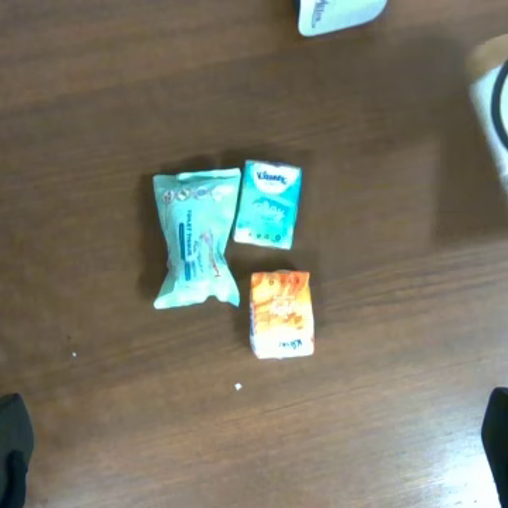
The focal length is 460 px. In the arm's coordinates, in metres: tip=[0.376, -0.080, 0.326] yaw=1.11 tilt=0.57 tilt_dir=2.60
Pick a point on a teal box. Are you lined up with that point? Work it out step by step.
Teal box: pixel (270, 189)
Where the gripper would land: (240, 330)
Gap right in the image ≈ 0.025 m
Gap up in the image ≈ 0.126 m
Image right, in the arm's axes = (cos(yaw), sin(yaw)) = (cos(1.11), sin(1.11)) = (0.445, 0.896)
Image up, in the arm's axes = (-sin(yaw), cos(yaw)) = (-0.896, 0.445)
Move = gap right · image right + gap up · image up = 0.025 · (0.445, 0.896) + 0.126 · (-0.896, 0.445) = (-0.102, 0.078) m
New position = tip + move = (0.376, -0.080) + (-0.102, 0.078) = (0.274, -0.002) m
Distance to move = √((-0.102)² + 0.078²) = 0.128 m
Lined up (within 0.02 m)? 0.128 ≥ 0.02, so no
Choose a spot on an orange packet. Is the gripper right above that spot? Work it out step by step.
Orange packet: pixel (280, 288)
Where the gripper would land: (240, 330)
Gap right in the image ≈ 0.035 m
Gap up in the image ≈ 0.038 m
Image right, in the arm's axes = (cos(yaw), sin(yaw)) = (cos(1.11), sin(1.11)) = (0.445, 0.896)
Image up, in the arm's axes = (-sin(yaw), cos(yaw)) = (-0.896, 0.445)
Move = gap right · image right + gap up · image up = 0.035 · (0.445, 0.896) + 0.038 · (-0.896, 0.445) = (-0.018, 0.048) m
New position = tip + move = (0.376, -0.080) + (-0.018, 0.048) = (0.358, -0.032) m
Distance to move = √((-0.018)² + 0.048²) = 0.051 m
Lined up (within 0.02 m)? 0.051 ≥ 0.02, so no
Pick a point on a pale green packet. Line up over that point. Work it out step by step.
Pale green packet: pixel (195, 195)
Where the gripper would land: (240, 330)
Gap right in the image ≈ -0.041 m
Gap up in the image ≈ 0.117 m
Image right, in the arm's axes = (cos(yaw), sin(yaw)) = (cos(1.11), sin(1.11)) = (0.445, 0.896)
Image up, in the arm's axes = (-sin(yaw), cos(yaw)) = (-0.896, 0.445)
Move = gap right · image right + gap up · image up = -0.041 · (0.445, 0.896) + 0.117 · (-0.896, 0.445) = (-0.123, 0.015) m
New position = tip + move = (0.376, -0.080) + (-0.123, 0.015) = (0.253, -0.065) m
Distance to move = √((-0.123)² + 0.015²) = 0.124 m
Already lined up (within 0.02 m)? 0.124 ≥ 0.02, so no
